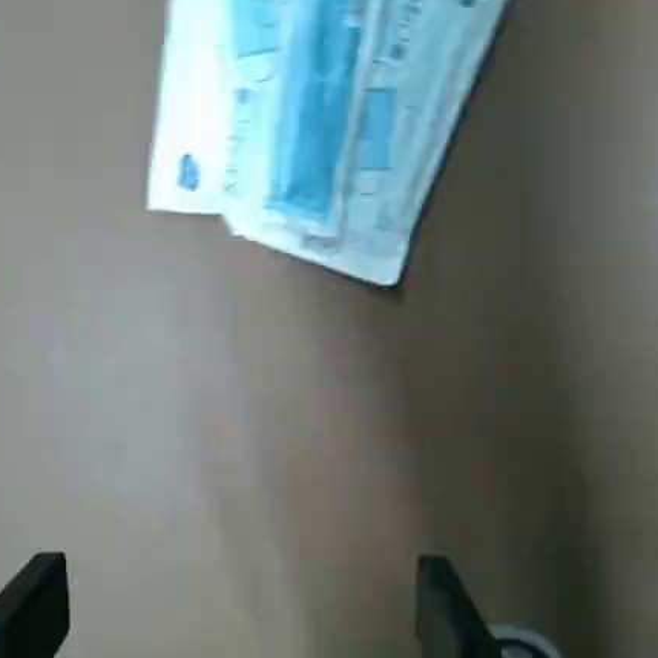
Q1. Would the gripper have to move left or right to meet the packet located at (313, 132)?
A1. Right

Q2. Robot self-check: advance 57 cm in gripper direction; still short of the packet located at (313, 132)?
A2. No

